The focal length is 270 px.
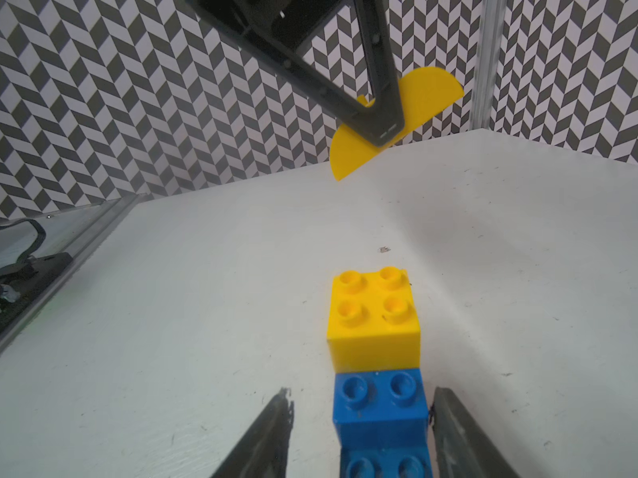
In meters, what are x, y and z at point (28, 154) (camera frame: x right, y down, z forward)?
(-0.441, -0.119, 0.447)

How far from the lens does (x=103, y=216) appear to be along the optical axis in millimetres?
429

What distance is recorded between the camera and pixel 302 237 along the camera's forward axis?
0.943 ft

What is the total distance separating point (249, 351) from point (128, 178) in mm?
444

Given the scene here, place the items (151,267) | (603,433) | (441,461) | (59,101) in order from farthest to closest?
(59,101) → (151,267) → (603,433) → (441,461)

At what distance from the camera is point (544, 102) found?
1.431 ft

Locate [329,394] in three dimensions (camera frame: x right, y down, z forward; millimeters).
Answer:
(7, 80, 146)

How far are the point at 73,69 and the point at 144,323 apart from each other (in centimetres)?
40.4

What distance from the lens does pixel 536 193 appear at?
29.0 centimetres

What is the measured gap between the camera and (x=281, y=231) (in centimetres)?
30.3

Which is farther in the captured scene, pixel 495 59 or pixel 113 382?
pixel 495 59

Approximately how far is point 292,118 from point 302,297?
376 mm

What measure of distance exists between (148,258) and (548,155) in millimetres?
551

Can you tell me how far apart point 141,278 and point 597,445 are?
339 mm

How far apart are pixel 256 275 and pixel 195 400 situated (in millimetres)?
106

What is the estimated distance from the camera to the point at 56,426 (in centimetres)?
16.2

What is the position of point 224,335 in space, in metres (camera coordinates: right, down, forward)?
(-0.066, 0.065, 0.194)

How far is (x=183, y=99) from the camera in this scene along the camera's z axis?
1.480 feet

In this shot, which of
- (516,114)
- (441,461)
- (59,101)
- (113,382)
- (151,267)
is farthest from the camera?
(516,114)

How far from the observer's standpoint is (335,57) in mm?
471

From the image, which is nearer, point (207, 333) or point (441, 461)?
point (441, 461)

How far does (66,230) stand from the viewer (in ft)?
1.325

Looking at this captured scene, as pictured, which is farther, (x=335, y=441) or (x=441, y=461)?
(x=335, y=441)
